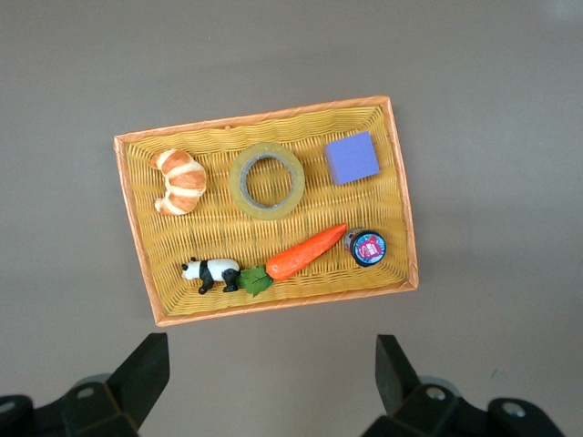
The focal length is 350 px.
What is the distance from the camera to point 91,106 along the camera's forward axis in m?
0.552

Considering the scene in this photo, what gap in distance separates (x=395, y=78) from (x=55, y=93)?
1.758 ft

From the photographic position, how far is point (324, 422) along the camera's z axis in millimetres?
595

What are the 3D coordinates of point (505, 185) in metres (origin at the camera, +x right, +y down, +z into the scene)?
(0.341, -0.060, 0.566)

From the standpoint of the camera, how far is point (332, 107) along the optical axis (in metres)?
0.490

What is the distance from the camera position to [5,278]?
571 mm

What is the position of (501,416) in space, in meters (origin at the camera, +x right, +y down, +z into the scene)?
(0.055, 0.052, 0.093)

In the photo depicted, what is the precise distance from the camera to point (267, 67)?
550mm

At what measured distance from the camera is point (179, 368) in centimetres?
58.6

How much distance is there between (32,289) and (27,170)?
194 millimetres

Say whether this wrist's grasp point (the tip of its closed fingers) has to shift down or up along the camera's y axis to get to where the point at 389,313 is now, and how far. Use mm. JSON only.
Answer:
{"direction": "down", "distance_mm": 89}

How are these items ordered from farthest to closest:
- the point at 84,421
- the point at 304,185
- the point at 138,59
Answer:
the point at 138,59 → the point at 304,185 → the point at 84,421

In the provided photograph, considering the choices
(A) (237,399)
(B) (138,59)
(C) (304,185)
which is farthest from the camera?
(A) (237,399)

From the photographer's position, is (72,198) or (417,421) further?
(72,198)

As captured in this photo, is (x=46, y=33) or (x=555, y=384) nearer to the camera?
(x=46, y=33)

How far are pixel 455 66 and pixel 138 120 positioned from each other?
50.7cm

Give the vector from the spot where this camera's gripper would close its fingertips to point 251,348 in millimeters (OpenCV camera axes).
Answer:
(-60, 147, 420)

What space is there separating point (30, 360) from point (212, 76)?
1.818 ft

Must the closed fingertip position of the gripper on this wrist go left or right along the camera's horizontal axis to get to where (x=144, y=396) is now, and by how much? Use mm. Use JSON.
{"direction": "left", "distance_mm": 44}

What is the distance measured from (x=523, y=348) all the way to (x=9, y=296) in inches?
33.72

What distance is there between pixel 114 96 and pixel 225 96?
17.5 cm

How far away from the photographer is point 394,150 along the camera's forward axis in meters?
0.496

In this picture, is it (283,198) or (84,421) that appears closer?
(84,421)

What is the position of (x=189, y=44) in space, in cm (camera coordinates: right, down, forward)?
(-16.4, -27.8, 54.6)

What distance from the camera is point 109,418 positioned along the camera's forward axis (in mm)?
88

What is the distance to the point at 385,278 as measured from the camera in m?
0.542

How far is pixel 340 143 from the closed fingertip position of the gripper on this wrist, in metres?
0.377
